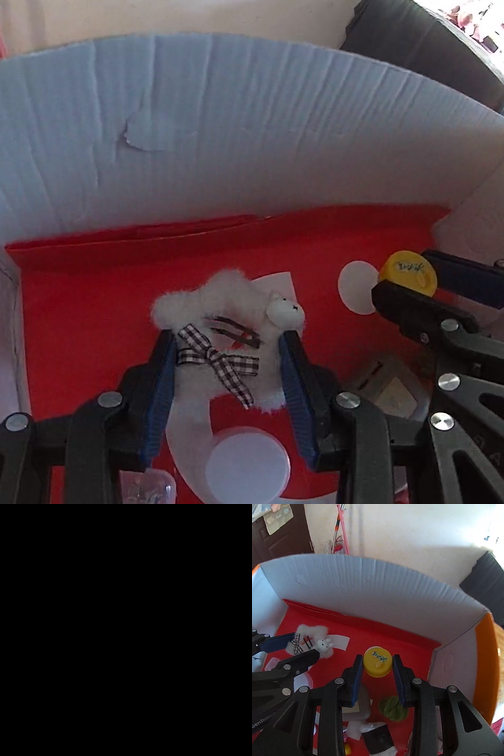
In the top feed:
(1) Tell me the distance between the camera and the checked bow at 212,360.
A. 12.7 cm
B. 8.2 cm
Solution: A
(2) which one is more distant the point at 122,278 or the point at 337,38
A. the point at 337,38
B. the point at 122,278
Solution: A
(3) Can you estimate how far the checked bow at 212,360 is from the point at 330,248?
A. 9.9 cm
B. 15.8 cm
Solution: A
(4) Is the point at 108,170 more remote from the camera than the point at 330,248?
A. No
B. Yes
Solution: A
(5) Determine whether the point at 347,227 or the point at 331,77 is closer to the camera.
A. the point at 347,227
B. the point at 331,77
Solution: B
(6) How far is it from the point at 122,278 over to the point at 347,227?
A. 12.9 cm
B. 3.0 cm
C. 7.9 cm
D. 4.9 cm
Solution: A
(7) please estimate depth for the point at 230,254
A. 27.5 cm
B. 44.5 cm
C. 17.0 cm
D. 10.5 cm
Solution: C
